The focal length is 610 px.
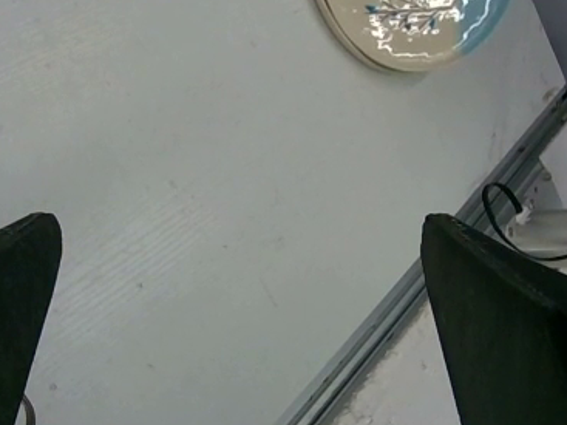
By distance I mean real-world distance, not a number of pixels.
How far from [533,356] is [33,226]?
103 millimetres

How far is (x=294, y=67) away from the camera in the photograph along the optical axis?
0.528m

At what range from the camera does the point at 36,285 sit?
13.5 centimetres

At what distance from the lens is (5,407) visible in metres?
0.121

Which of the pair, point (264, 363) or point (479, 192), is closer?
point (264, 363)

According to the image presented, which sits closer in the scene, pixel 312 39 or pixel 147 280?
pixel 147 280

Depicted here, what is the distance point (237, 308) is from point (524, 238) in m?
0.373

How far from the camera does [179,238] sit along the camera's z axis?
451mm

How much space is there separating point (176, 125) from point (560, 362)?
1.302 ft

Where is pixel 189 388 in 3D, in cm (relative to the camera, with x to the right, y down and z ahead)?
(-6.9, 12.8, 45.1)

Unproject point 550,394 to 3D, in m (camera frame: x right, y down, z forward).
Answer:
(0.037, 0.025, 0.088)

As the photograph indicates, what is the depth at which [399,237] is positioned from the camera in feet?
1.967

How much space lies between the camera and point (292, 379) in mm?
509

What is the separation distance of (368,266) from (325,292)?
0.058 metres

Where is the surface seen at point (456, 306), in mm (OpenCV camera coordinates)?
(36, 19, 128)

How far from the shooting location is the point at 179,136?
45.5 centimetres

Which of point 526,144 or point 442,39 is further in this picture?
point 526,144

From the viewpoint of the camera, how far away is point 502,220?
0.692 m

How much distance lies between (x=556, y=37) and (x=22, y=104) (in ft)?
2.444

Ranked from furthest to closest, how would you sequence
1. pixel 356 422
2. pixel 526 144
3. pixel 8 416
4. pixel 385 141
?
pixel 526 144 → pixel 385 141 → pixel 356 422 → pixel 8 416

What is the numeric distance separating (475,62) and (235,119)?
1.146 ft

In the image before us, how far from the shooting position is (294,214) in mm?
519

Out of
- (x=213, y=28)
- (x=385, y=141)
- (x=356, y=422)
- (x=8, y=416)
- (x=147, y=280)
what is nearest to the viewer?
(x=8, y=416)
